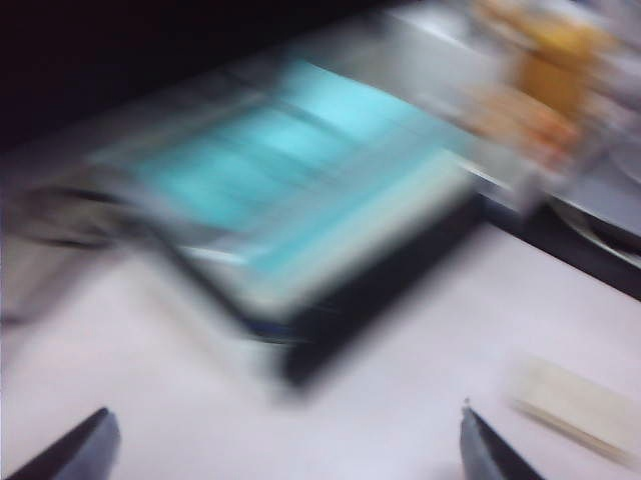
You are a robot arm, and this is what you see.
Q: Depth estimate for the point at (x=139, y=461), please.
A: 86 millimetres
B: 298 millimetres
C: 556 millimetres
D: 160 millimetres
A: B
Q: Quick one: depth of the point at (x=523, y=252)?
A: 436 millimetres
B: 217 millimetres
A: A
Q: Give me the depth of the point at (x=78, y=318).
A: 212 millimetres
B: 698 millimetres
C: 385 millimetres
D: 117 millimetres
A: C
